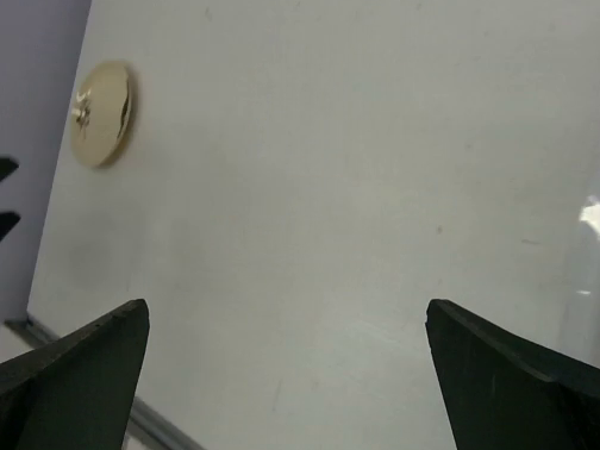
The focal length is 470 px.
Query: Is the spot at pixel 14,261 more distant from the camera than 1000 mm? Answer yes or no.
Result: No
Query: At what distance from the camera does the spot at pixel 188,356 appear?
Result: Looks like 491 mm.
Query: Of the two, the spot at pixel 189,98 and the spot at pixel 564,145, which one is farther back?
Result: The spot at pixel 189,98 is further away.
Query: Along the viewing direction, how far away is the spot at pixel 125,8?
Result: That's 665 mm.
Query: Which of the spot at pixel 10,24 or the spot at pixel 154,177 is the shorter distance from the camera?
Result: The closer one is the spot at pixel 154,177.
